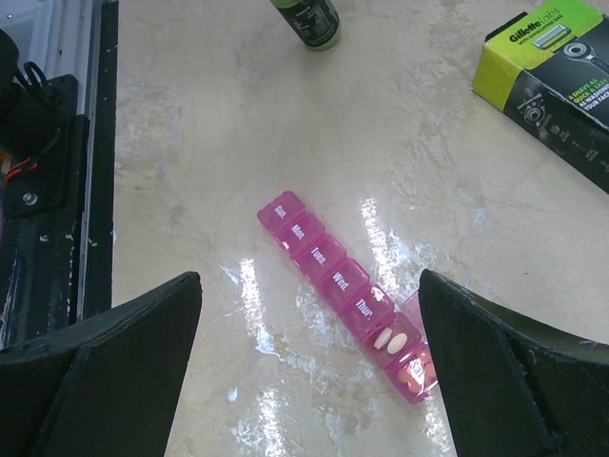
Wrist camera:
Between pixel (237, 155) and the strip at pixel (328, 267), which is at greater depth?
pixel (237, 155)

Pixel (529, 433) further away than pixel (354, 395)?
No.

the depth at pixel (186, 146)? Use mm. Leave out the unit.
410

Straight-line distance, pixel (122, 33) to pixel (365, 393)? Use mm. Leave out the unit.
548

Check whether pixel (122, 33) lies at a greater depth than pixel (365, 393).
Yes.

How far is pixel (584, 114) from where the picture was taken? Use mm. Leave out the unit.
289

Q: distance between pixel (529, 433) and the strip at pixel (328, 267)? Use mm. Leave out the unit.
231

